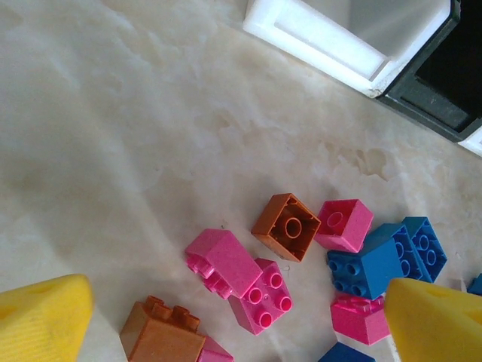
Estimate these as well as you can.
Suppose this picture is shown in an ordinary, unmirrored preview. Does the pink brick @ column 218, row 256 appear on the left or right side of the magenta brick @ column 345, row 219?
Left
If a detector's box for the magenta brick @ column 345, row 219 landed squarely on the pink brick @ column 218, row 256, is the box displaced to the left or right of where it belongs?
Left
